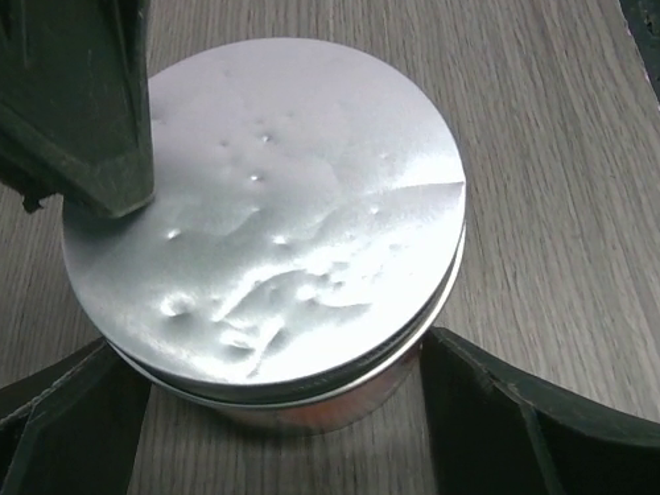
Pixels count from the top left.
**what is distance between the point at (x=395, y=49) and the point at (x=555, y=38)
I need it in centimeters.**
Around 6 cm.

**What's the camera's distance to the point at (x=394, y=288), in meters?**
Around 0.09 m.

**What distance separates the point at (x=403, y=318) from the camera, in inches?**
Around 3 in.

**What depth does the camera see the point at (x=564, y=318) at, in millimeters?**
Around 157 mm.

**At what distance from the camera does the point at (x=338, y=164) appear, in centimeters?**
Around 10 cm.

